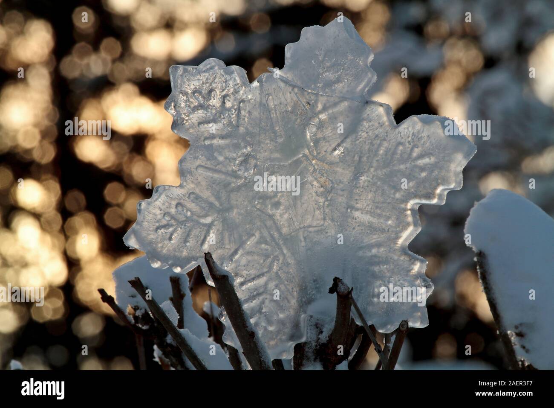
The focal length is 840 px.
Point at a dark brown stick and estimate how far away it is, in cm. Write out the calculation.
Location: (238, 317)
Edges: (207, 252), (264, 368)
Apparent span = √((264 - 207)² + (368 - 252)²) = 129 px
Real span ≈ 6.8 cm
Depth = focal length · real span / apparent span = 840 · 6.8 / 129 = 44.3 cm
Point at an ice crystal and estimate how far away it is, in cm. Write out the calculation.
Location: (327, 190)
Edges: (180, 162), (440, 204)
Apparent span = √((440 - 180)² + (204 - 162)²) = 263 px
Real span ≈ 14.9 cm
Depth = focal length · real span / apparent span = 840 · 14.9 / 263 = 47.6 cm
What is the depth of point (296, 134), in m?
0.476
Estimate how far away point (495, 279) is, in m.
0.465
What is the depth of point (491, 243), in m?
0.470
